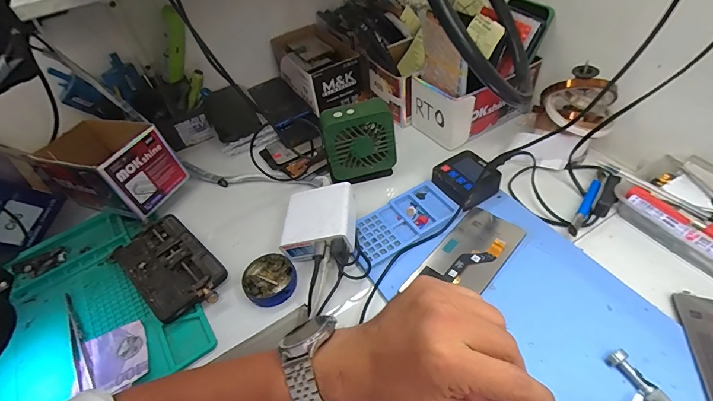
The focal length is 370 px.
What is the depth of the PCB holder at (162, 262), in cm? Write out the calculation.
Edges: (151, 223), (213, 302)
Physical span across the view ≈ 12.5 cm
Apparent span = √((213 − 151)² + (302 − 223)²) = 100 px
Depth = focal length × physical span ÷ apparent span = 370 × 12.5 ÷ 100 = 46.2 cm
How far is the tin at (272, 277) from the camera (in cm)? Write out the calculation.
Edges: (241, 281), (297, 281)
Physical span across the view ≈ 6.7 cm
Apparent span = 297 − 241 = 56 px
Depth = focal length × physical span ÷ apparent span = 370 × 6.7 ÷ 56 = 44.3 cm
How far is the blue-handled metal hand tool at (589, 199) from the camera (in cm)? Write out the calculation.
Edges: (601, 170), (572, 236)
Physical span across the view ≈ 9.1 cm
Apparent span = √((601 − 572)² + (236 − 170)²) = 72 px
Depth = focal length × physical span ÷ apparent span = 370 × 9.1 ÷ 72 = 46.8 cm
